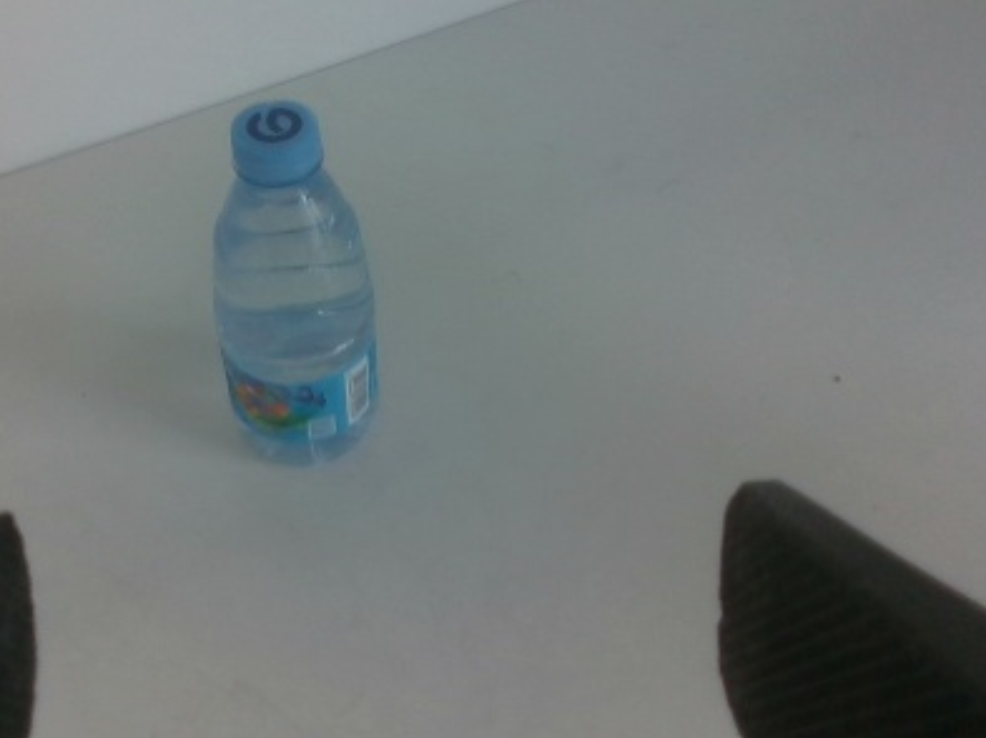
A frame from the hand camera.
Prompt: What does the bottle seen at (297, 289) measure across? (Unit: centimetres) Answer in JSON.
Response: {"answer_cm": 5.9}

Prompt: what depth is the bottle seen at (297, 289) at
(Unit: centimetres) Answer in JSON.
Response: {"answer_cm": 41.5}

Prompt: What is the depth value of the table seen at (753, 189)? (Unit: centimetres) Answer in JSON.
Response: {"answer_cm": 60.9}

